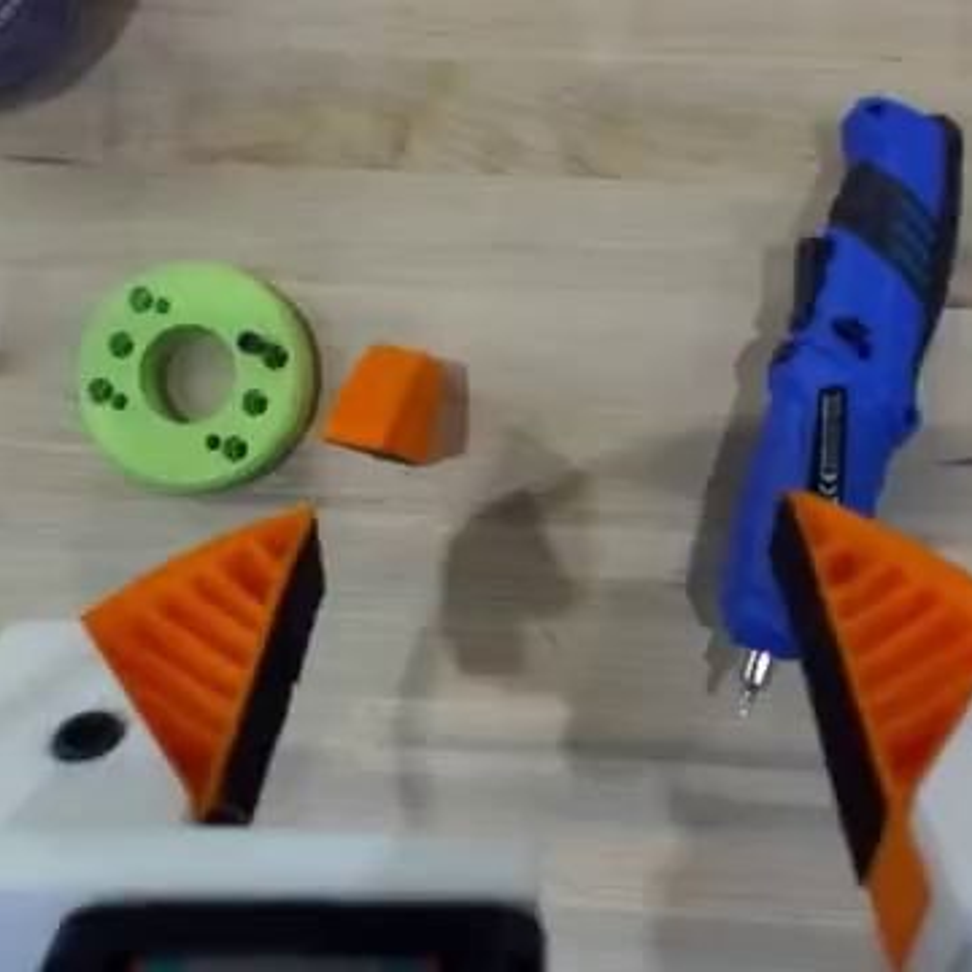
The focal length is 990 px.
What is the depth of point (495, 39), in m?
0.396
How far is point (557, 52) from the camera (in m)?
0.394
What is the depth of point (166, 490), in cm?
39.5
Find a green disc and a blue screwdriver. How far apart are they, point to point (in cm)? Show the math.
Green disc: at (184, 301), depth ≈ 37.8 cm
Blue screwdriver: at (876, 265), depth ≈ 34.6 cm
Difference in the image plane ≈ 25.3 cm
Depth difference = 37.8 − 34.6 = 3.2 cm
Distance = √(difference in the image plane² + depth difference²) = √(25.3² + 3.2²) = 25.5 cm
